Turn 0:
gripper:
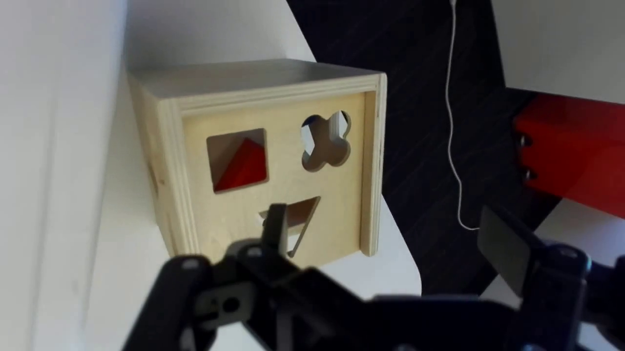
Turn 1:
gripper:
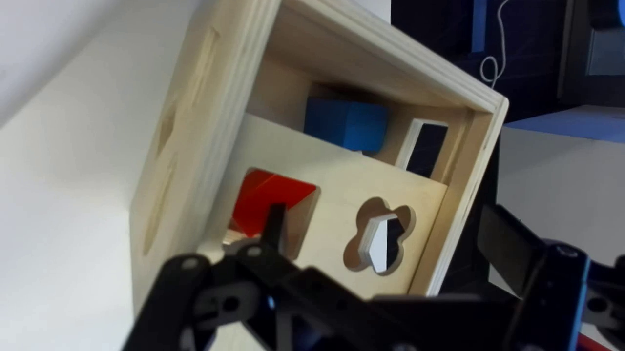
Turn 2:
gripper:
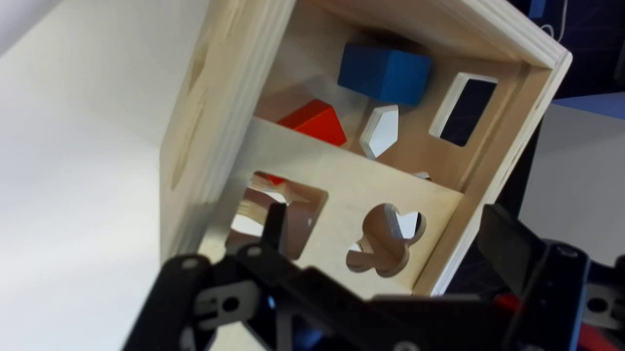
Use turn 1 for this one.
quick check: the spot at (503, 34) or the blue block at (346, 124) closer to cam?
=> The blue block at (346, 124).
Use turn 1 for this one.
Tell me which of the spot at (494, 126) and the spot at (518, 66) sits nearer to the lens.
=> The spot at (494, 126).
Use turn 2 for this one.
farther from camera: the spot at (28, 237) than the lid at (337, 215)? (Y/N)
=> Y.
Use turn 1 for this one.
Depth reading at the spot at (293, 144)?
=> Approx. 151 mm.
